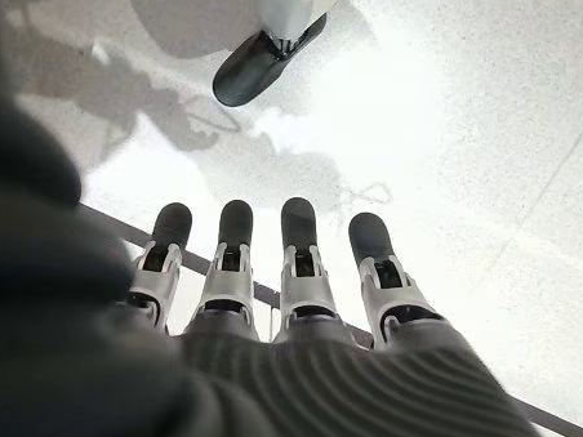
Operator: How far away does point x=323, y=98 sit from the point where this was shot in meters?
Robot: Approx. 0.557 m.
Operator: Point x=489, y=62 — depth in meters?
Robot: Approx. 0.560 m.
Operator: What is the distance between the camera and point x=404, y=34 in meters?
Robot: Approx. 0.544 m.
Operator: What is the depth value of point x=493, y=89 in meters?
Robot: Approx. 0.569 m.
